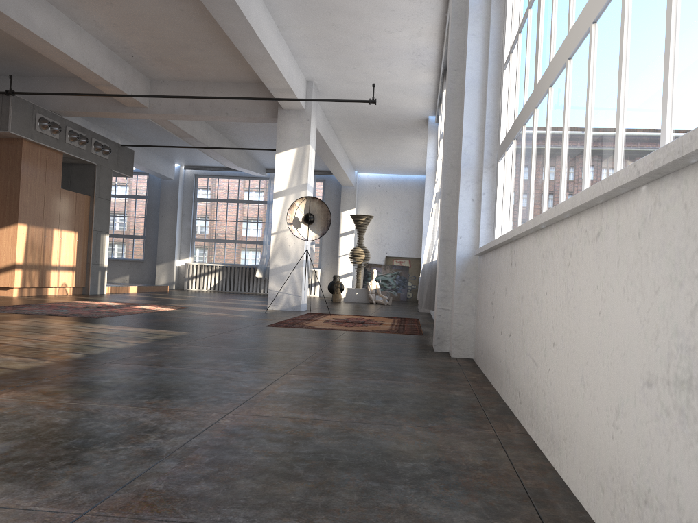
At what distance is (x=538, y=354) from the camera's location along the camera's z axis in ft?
7.57

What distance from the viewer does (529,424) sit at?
241 centimetres

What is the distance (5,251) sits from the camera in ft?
34.9

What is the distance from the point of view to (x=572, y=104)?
2474 millimetres

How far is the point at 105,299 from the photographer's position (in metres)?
11.3

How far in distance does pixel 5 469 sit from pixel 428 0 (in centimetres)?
694

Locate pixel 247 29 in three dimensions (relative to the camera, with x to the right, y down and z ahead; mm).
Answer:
(-1195, -2730, 7276)

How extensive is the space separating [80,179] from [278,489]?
12.7 metres

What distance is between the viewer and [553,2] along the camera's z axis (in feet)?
9.56

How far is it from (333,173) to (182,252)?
6.37 meters

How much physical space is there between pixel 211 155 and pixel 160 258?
18.9 feet

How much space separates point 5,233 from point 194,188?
9.55m

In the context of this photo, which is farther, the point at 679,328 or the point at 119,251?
the point at 119,251

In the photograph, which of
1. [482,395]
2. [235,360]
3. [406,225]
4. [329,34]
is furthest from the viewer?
[406,225]

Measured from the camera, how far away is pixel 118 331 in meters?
5.68

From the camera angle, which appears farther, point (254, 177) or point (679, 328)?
point (254, 177)

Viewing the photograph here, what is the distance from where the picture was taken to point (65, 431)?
2.17 meters

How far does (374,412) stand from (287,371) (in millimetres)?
1164

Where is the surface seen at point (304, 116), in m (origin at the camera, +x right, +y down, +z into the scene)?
(-0.77, -2.49, 10.57)

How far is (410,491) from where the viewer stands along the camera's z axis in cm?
168

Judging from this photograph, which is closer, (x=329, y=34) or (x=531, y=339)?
(x=531, y=339)

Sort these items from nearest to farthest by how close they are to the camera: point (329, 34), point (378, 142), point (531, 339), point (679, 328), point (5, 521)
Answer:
point (679, 328) → point (5, 521) → point (531, 339) → point (329, 34) → point (378, 142)

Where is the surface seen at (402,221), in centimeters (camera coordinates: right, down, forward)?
(170, -128, 1923)
